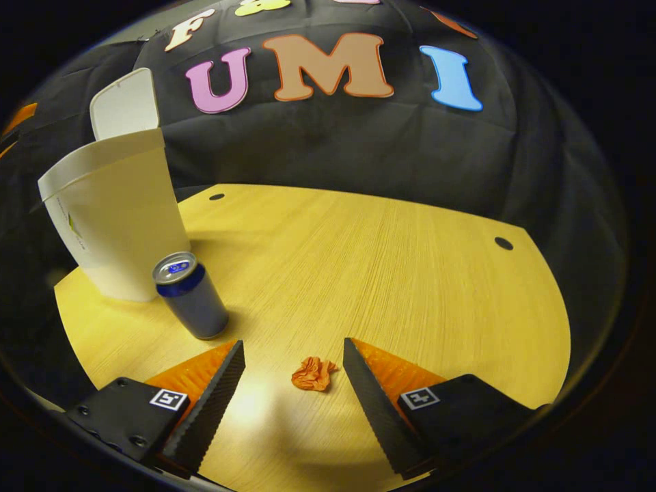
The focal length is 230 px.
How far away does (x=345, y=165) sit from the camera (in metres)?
0.641

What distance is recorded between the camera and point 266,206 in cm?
51.5

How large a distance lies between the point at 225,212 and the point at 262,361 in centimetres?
42.3

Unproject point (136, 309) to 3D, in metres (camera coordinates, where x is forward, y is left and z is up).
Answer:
(0.215, 0.266, -0.096)

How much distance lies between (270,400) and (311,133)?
699 millimetres

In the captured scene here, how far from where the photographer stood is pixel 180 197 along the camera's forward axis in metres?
0.740

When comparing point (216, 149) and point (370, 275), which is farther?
point (216, 149)

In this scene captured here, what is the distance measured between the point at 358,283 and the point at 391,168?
48.0 centimetres

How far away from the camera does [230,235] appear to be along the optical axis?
15.58 inches

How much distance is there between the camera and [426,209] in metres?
0.532

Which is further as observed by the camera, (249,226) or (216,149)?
(216,149)

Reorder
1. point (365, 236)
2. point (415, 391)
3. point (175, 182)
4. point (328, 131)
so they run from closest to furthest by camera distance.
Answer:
point (415, 391), point (365, 236), point (328, 131), point (175, 182)

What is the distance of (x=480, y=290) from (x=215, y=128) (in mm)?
878

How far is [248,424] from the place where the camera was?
120mm

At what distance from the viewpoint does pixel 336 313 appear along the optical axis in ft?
0.796

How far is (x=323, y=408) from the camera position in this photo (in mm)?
142

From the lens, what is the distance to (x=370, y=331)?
0.221 metres

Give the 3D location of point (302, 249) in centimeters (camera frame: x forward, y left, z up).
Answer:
(35.5, 4.0, -0.5)

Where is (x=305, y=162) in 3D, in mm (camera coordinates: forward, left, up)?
(660, 62, 298)

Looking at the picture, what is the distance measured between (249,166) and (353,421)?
2.608 ft

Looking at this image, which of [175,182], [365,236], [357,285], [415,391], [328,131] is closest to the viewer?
[415,391]

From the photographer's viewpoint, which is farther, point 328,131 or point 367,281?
point 328,131

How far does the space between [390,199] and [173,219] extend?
1.651ft
